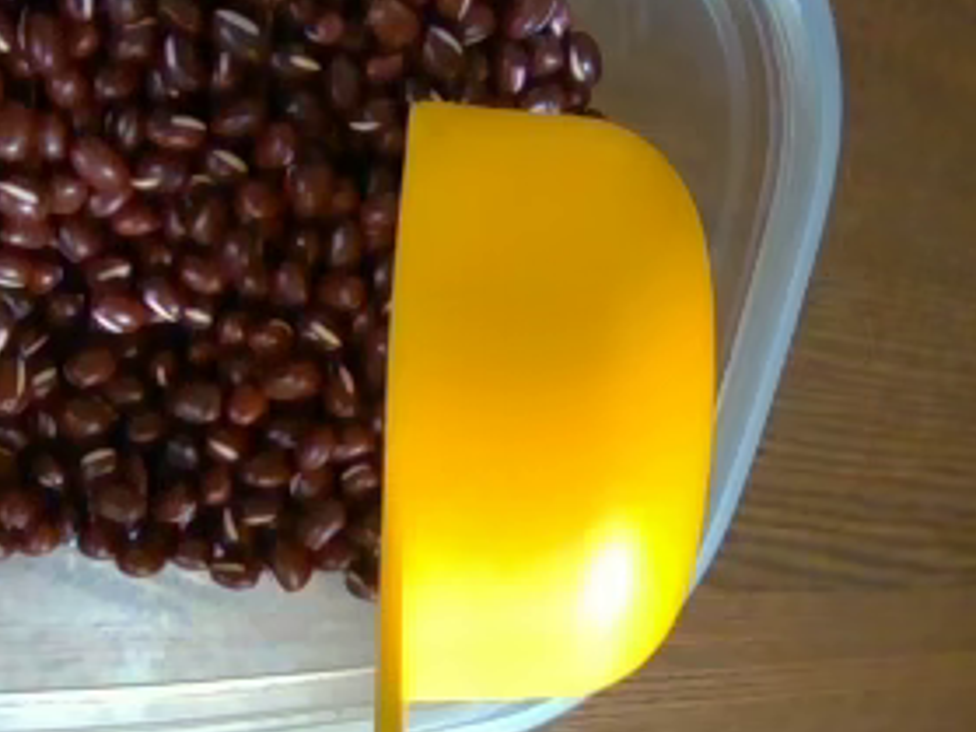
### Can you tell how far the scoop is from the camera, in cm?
10.4cm.

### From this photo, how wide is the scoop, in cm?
3.1cm.

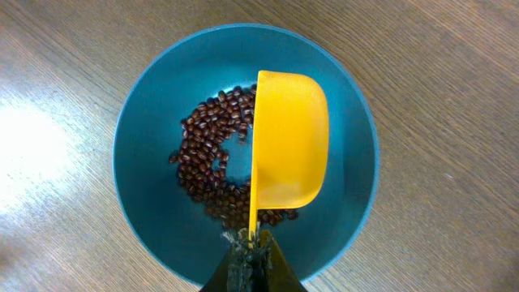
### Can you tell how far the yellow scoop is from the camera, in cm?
10.4cm.

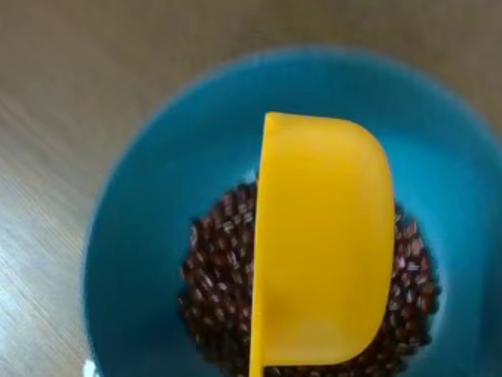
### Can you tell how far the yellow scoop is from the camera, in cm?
10.5cm.

